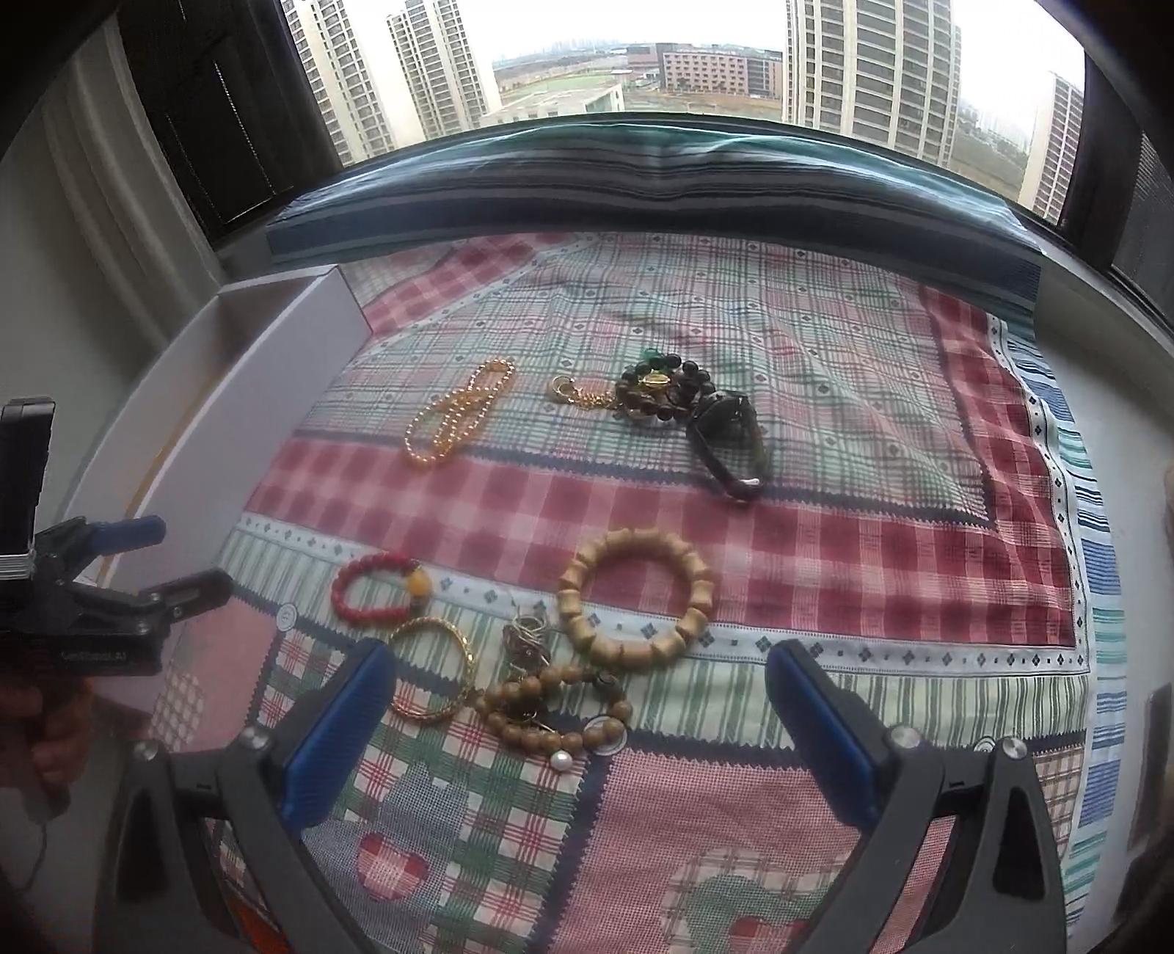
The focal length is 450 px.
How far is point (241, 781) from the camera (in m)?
0.054
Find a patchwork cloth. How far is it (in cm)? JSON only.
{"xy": [943, 571], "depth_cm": 22.4}
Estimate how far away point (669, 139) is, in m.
0.365
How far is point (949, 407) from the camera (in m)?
0.284
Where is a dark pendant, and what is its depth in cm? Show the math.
Location: (723, 412)
Edges: (713, 393), (742, 500)
Span in pixels = √((742 - 713)² + (500 - 393)²) = 111 px
Actual span ≈ 7.0 cm
Depth = focal length · actual span / span in pixels = 450 · 7.0 / 111 = 28.4 cm
